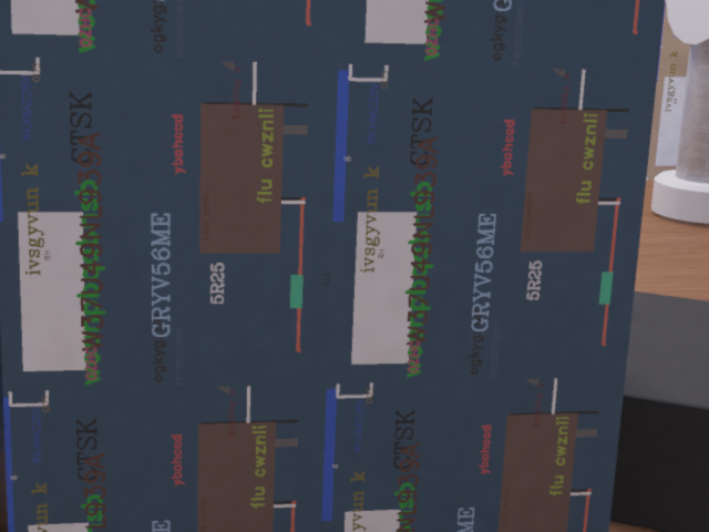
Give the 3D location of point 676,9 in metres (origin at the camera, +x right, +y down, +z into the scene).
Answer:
(0.276, -0.220, 1.052)

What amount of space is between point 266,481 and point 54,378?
7.5 centimetres

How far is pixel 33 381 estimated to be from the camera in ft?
1.226

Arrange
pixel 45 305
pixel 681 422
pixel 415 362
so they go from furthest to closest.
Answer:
1. pixel 681 422
2. pixel 415 362
3. pixel 45 305

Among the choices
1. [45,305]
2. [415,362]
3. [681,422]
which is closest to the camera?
[45,305]

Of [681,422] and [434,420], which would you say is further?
[681,422]

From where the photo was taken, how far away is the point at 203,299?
0.376 m

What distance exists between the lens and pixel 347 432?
1.299ft

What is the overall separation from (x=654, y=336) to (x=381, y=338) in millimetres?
231

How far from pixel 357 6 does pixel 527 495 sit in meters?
0.173

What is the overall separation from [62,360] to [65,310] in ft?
0.052

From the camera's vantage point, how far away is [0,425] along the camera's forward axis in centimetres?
47.1

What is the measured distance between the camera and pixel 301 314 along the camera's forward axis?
382mm

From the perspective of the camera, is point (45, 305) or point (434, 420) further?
point (434, 420)

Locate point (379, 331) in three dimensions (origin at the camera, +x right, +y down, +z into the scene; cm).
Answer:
(0.8, 2.1, 38.8)

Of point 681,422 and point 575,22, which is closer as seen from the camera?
point 575,22

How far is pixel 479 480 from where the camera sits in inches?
16.10

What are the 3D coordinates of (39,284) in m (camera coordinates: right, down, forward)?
(-0.094, 0.005, 0.366)

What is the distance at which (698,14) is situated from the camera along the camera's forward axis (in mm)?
1030

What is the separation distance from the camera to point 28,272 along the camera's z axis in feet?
1.195

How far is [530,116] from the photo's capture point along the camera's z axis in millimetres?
378

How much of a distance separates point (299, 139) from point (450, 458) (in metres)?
0.118

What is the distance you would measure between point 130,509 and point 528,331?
0.458ft
